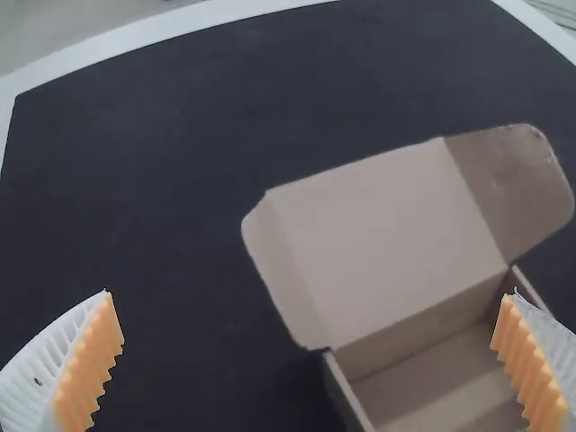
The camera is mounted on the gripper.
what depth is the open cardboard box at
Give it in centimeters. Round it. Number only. 37
